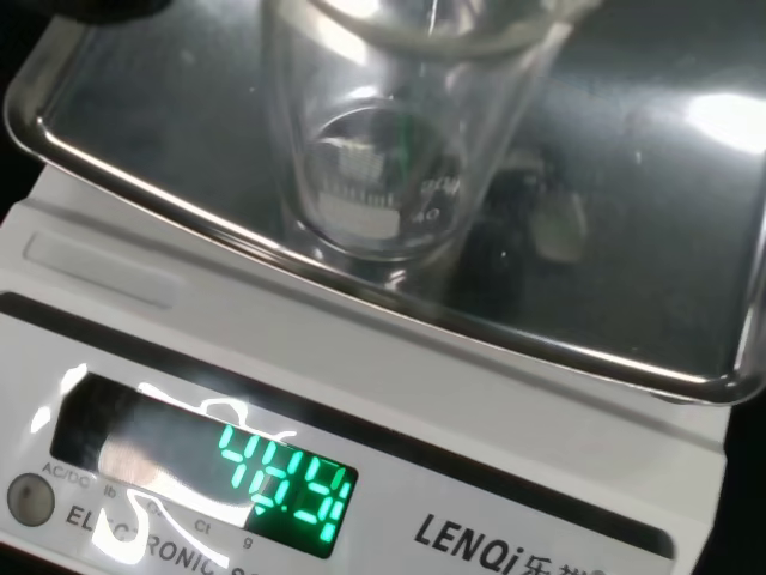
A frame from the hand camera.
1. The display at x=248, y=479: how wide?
2.4 centimetres.
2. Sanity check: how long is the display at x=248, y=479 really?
7.7 centimetres.
